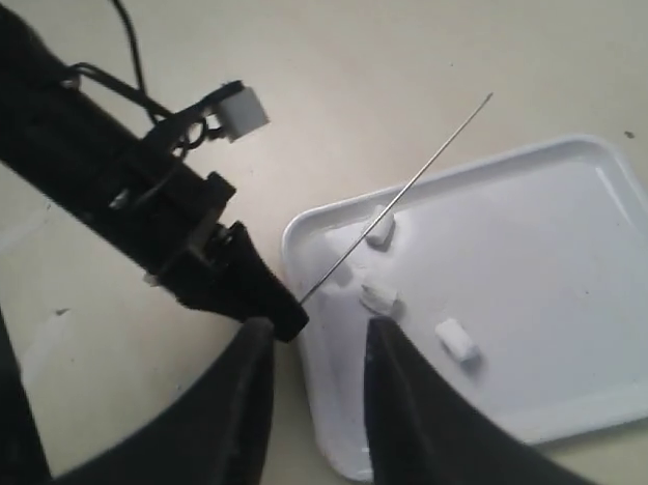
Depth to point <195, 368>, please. 0.391 meters, roughly.
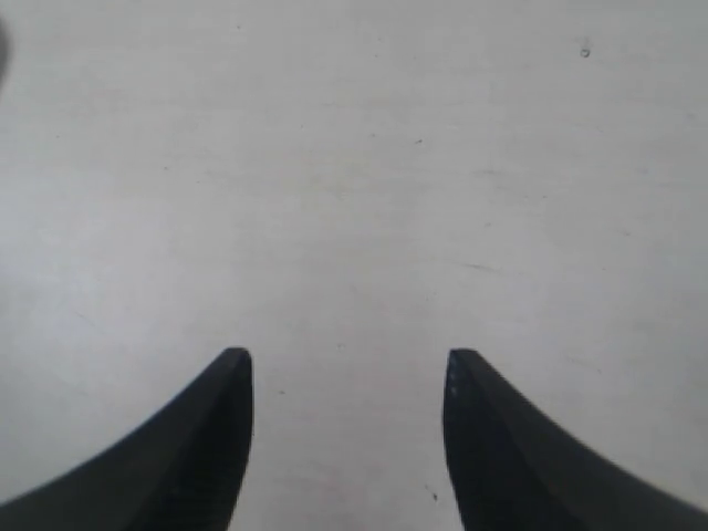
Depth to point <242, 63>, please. 0.274 meters, roughly.
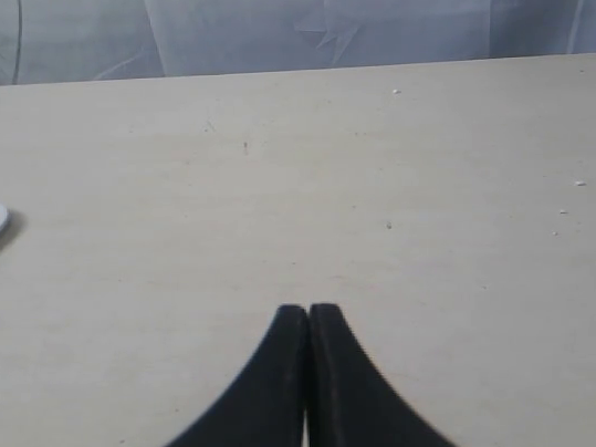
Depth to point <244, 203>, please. 0.458 meters, roughly.
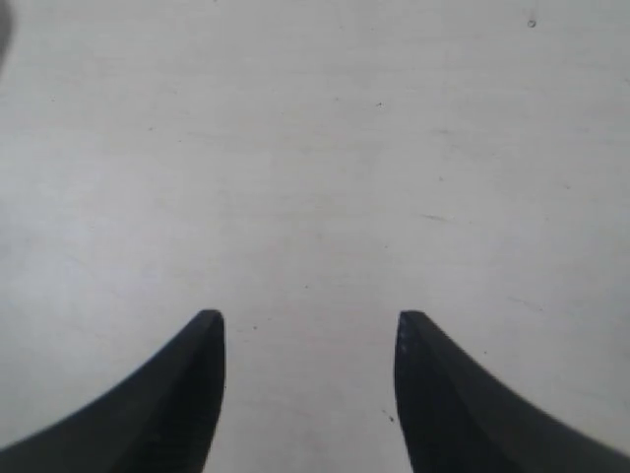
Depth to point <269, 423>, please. 0.239 meters, roughly.
